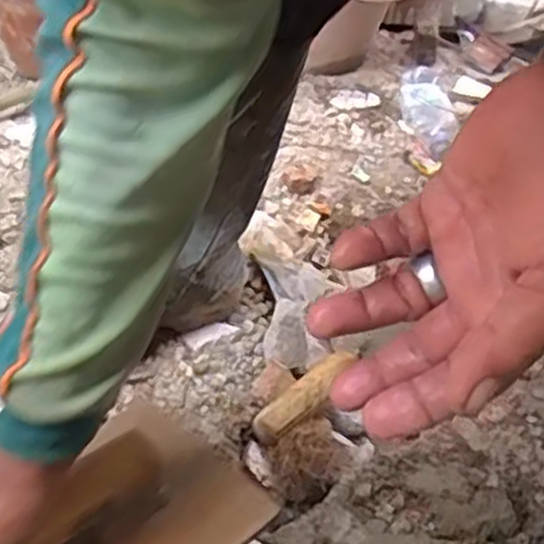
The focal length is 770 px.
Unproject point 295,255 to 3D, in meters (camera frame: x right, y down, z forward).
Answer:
(0.028, -0.022, 0.946)

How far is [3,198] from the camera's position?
1.00 metres

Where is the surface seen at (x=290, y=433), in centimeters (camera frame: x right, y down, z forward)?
(1.6, 14.1, 69.1)

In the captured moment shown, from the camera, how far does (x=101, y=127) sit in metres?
0.37

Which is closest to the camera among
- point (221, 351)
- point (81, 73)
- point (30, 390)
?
point (81, 73)

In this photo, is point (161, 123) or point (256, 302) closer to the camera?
point (161, 123)

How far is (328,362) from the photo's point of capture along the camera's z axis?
0.75 metres

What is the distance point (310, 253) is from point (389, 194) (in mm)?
193

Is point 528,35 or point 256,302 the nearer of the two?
point 256,302

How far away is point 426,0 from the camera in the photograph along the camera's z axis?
1.49m

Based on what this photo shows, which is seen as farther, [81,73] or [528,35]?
[528,35]

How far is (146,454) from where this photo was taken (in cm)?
51.8

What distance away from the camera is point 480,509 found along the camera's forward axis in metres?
0.64

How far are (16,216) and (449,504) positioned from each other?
630 millimetres

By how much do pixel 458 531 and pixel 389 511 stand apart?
0.184 ft

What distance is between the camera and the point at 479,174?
1.013ft

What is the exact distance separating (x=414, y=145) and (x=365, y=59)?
10.85 inches

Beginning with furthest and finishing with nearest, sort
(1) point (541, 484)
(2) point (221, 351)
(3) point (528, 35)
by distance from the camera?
(3) point (528, 35), (2) point (221, 351), (1) point (541, 484)

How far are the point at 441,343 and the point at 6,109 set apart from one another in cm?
97.7

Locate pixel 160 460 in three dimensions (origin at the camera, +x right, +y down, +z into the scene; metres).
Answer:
(-0.075, 0.126, 0.526)

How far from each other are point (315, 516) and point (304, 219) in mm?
476

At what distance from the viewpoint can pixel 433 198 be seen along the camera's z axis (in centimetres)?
33.4

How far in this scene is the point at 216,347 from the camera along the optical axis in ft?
2.81
